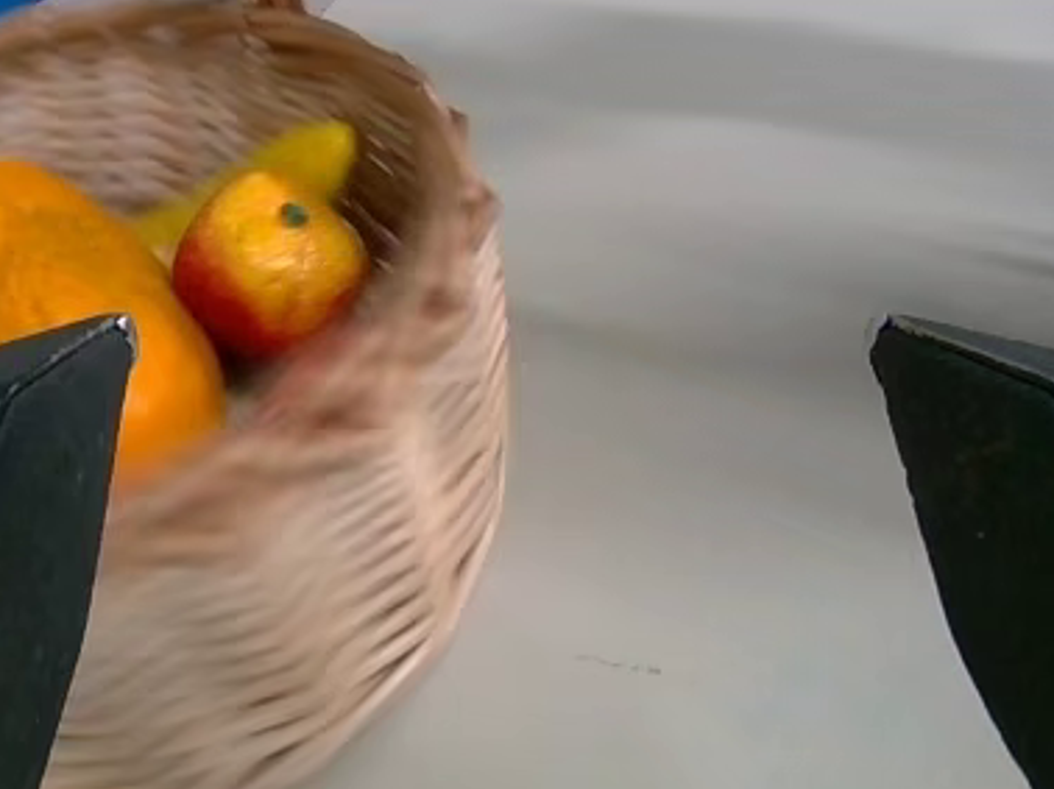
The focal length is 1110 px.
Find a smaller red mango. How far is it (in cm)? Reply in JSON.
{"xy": [263, 257], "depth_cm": 27.2}
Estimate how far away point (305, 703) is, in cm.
23.1
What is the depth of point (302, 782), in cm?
24.6
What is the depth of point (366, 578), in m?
0.225
